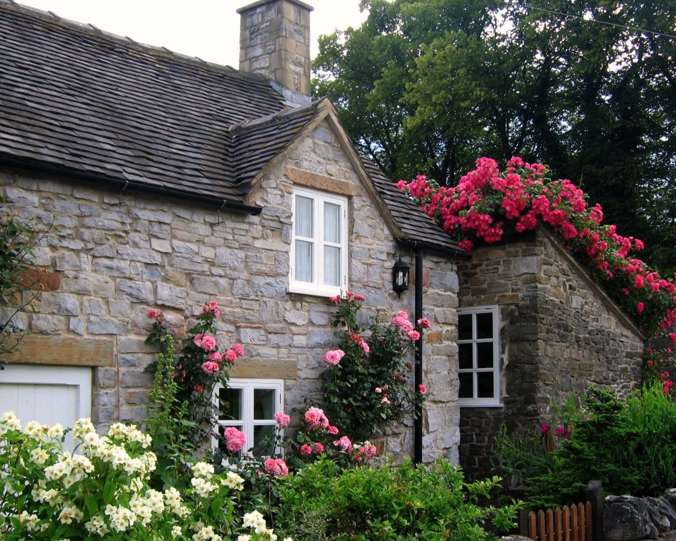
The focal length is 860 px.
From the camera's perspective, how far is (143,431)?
827 centimetres

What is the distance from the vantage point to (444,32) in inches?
958

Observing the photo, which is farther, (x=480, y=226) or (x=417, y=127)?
(x=417, y=127)

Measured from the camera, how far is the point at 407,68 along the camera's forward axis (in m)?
25.5

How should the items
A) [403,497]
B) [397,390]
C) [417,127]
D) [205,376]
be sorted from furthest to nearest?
1. [417,127]
2. [397,390]
3. [205,376]
4. [403,497]

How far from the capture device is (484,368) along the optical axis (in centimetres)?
1288

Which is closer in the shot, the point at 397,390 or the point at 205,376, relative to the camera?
the point at 205,376

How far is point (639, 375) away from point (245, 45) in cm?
884

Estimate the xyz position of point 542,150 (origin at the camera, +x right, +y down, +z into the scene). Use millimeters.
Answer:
(5671, -3338, 23828)

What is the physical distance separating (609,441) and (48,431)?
6.19 meters

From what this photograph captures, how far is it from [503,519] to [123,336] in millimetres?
4152

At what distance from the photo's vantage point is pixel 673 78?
2206cm

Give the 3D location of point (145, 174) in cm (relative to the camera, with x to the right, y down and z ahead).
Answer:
(-199, -99, 885)

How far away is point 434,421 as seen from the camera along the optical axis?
11.3 metres

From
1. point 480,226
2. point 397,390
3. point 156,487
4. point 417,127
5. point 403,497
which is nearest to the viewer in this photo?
point 403,497

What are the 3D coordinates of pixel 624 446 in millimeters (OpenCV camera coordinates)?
(2928, 1795, 8766)

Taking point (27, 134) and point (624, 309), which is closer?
point (27, 134)

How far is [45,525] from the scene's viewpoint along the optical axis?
4.01m

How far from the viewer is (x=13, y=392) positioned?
765 centimetres

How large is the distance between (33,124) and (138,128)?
5.17ft

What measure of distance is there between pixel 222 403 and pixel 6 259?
2723mm

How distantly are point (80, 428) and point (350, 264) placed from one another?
6.67 m

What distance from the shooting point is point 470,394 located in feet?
42.5
